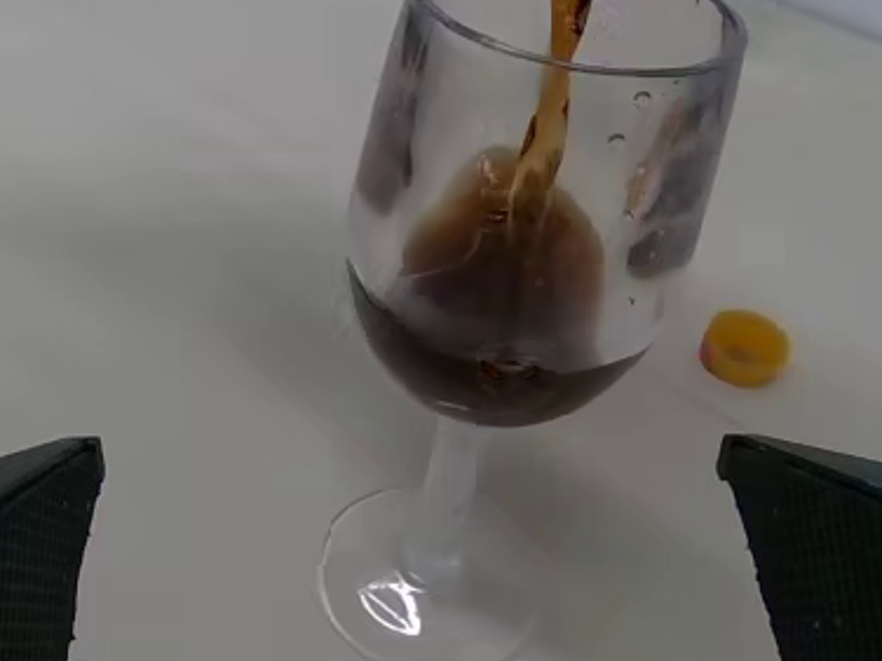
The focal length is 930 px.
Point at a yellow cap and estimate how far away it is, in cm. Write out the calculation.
Location: (742, 348)
Endpoints: (705, 335), (787, 363)
Apparent size = √((787 - 705)² + (363 - 335)²) = 87 px
True size ≈ 3.2 cm
Distance = focal length × true size / apparent size = 930 × 3.2 / 87 = 34.2 cm
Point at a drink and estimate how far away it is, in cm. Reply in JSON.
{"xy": [552, 76], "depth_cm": 14.4}
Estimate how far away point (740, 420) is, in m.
0.331
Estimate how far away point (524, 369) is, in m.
0.177
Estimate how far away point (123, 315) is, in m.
0.353
